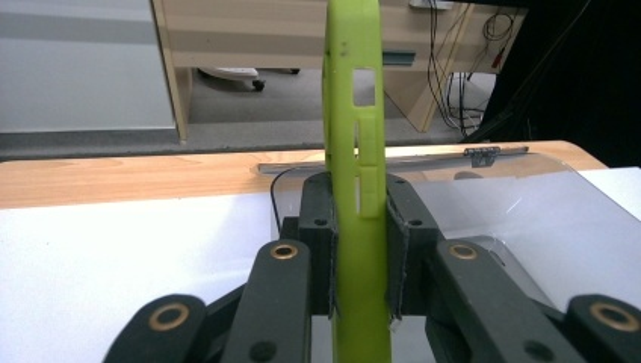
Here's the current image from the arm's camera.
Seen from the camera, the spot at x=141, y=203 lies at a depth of 30.0 centimetres.
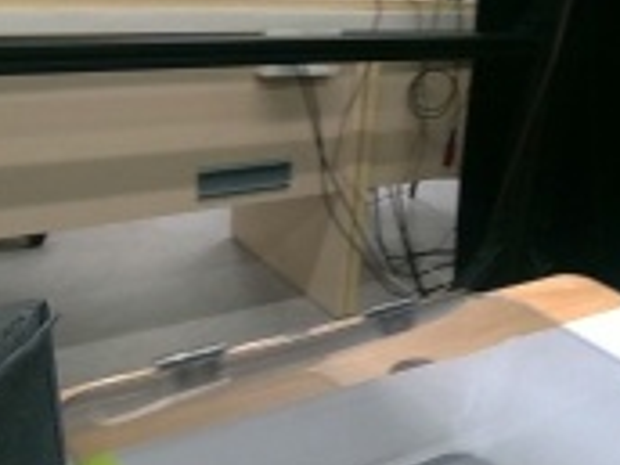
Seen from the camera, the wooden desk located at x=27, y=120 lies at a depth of 136.3 centimetres.
